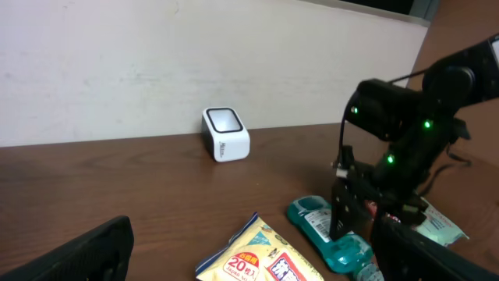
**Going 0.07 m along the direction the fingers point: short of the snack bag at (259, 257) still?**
Yep.

